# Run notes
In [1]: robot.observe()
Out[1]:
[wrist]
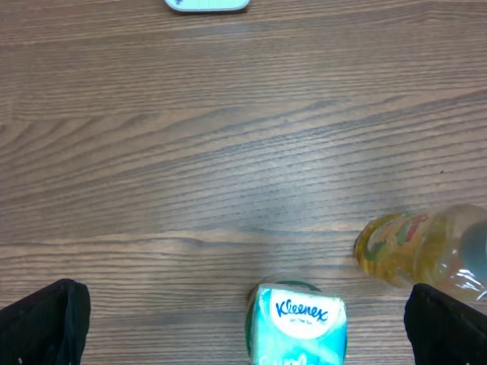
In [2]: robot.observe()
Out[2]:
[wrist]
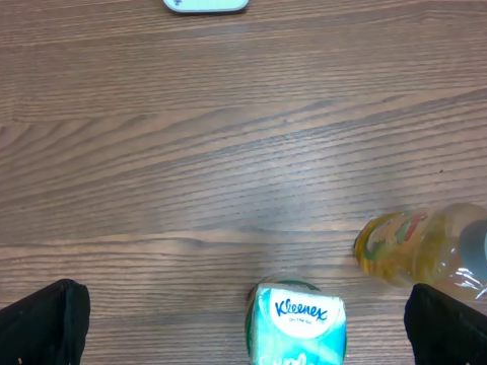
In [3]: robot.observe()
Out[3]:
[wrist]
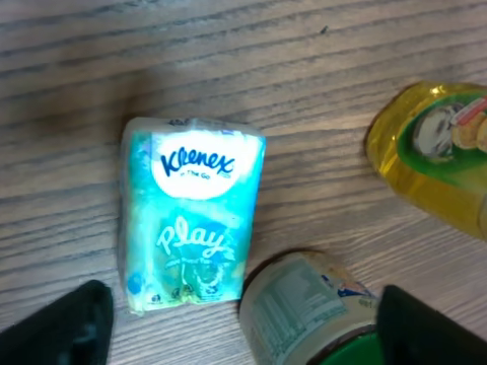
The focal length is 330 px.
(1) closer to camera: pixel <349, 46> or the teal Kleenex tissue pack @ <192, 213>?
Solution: teal Kleenex tissue pack @ <192, 213>
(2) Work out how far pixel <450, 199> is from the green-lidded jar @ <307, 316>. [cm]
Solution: 7.4
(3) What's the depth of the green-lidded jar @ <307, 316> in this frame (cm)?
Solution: 13.7
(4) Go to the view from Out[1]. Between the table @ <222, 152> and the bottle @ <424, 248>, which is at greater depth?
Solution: table
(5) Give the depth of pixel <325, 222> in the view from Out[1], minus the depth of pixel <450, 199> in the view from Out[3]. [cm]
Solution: 17.7
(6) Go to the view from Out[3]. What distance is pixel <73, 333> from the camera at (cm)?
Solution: 7.7
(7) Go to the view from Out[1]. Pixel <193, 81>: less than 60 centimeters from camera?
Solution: Yes.
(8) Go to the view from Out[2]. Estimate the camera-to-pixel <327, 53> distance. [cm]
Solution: 33.6
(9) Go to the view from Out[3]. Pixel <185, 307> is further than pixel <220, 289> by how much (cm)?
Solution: 3.4
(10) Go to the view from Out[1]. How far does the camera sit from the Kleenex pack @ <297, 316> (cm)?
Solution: 18.6
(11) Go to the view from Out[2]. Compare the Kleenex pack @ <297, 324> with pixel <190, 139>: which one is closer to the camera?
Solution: Kleenex pack @ <297, 324>
